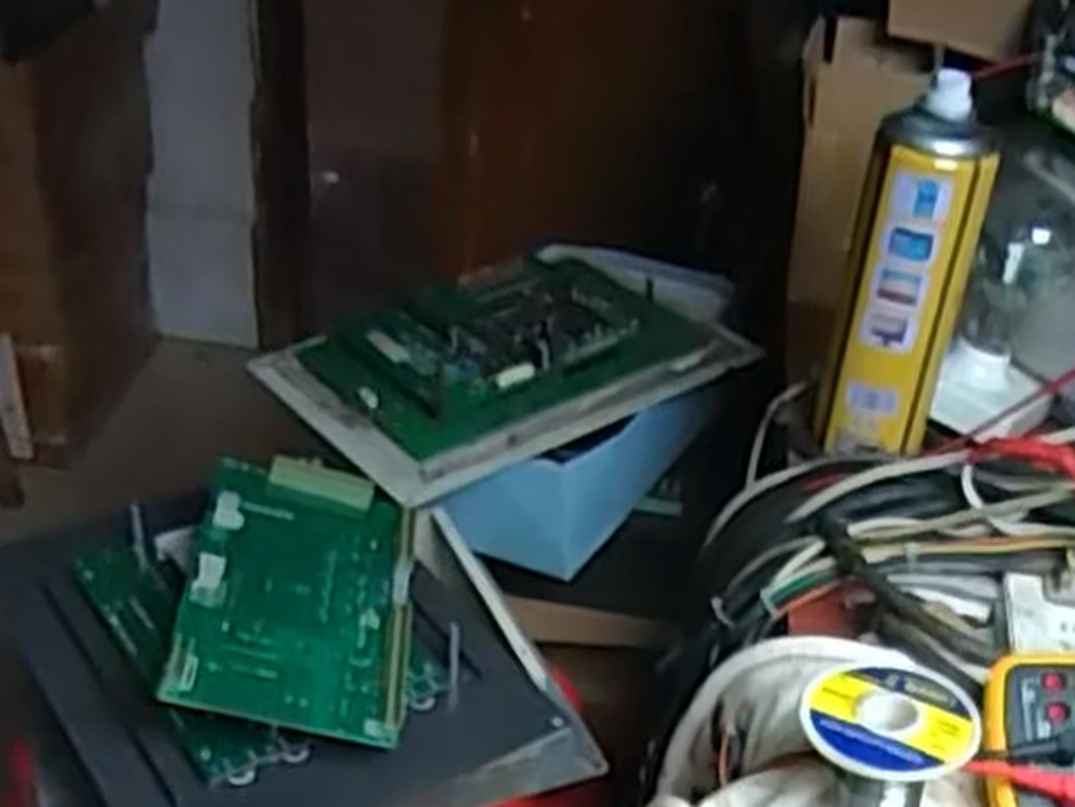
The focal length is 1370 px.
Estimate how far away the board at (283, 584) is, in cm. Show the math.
Edges: (331, 467), (276, 729)
Real span: about 15.0 cm
Span in the image = sqrt((331 - 276)^2 + (729 - 467)^2) = 268 px
Distance = focal length * real span / span in the image = 1370 * 15.0 / 268 = 76.7 cm
